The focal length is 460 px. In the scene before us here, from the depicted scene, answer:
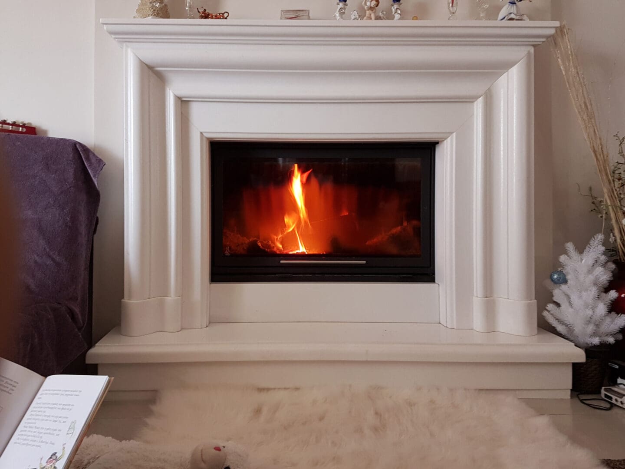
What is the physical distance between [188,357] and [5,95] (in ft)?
4.85

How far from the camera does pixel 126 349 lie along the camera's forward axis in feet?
5.27

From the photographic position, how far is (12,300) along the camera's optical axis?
243mm

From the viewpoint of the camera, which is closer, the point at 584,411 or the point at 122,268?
the point at 584,411

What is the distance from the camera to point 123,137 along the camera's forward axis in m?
2.01

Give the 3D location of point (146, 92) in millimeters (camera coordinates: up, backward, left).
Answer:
(542, -1737, 633)

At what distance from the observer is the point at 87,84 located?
2.05 metres

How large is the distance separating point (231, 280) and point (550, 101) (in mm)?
1643

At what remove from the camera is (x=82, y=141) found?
2045mm

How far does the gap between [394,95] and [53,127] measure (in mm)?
1507

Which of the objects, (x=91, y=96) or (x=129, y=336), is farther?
(x=91, y=96)

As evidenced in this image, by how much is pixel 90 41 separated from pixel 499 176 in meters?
1.88

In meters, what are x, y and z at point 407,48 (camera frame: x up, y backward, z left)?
(0.71, -1.73, -0.36)

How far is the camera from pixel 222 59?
5.64 feet

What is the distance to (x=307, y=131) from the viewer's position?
1.85m

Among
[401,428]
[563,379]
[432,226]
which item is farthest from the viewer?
[432,226]

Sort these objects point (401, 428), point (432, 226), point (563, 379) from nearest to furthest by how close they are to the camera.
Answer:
1. point (401, 428)
2. point (563, 379)
3. point (432, 226)

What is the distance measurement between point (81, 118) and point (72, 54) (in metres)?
0.29

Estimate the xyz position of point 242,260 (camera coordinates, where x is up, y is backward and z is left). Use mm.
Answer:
(-115, -1988, 306)

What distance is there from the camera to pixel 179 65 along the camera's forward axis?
5.71ft

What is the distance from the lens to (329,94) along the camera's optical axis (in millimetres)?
1810

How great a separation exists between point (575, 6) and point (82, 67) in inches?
88.9

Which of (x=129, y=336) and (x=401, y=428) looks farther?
(x=129, y=336)
